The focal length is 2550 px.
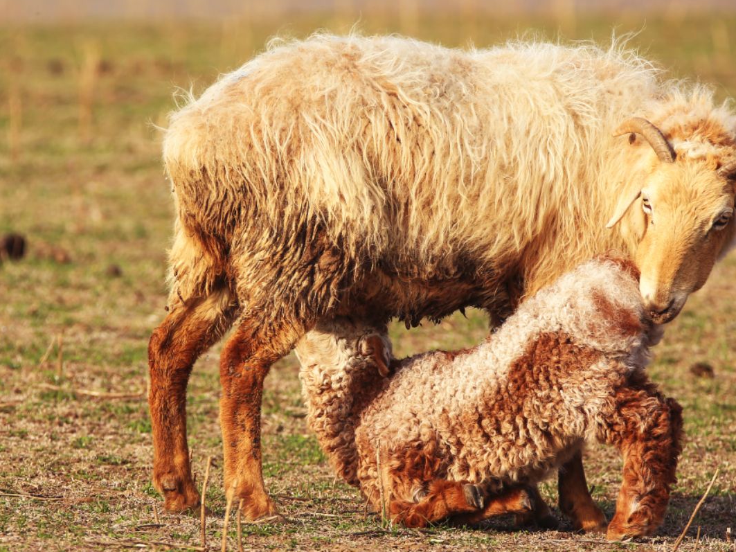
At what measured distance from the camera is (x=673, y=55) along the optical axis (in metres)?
50.1

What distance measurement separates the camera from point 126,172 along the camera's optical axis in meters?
34.0

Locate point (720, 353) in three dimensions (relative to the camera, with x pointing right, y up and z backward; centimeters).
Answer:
(288, -63, -2087)

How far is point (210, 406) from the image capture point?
57.5 feet

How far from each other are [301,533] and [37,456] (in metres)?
3.22

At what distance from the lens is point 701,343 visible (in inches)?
848

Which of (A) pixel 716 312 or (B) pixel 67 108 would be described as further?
(B) pixel 67 108

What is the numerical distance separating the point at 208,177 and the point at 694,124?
2.59 metres

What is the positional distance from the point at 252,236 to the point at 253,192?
230 mm

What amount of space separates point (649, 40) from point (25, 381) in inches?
1449

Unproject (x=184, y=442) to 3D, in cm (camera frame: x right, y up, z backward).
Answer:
(-97, -88, -1340)

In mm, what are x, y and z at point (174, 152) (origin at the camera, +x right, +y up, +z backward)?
(-1013, 647, -13350)

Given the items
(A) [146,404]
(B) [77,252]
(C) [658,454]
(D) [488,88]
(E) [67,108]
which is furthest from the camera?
(E) [67,108]

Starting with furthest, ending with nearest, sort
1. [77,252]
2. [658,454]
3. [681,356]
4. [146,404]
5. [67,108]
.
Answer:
[67,108] → [77,252] → [681,356] → [146,404] → [658,454]

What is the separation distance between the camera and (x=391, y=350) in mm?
13580

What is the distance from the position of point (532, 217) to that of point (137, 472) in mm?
2778

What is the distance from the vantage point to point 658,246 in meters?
13.0

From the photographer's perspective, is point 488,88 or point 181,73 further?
point 181,73

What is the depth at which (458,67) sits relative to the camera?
553 inches

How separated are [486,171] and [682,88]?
203 cm

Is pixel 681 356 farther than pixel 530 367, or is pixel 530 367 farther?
pixel 681 356

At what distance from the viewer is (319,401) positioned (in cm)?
1333

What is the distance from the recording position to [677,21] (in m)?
59.9
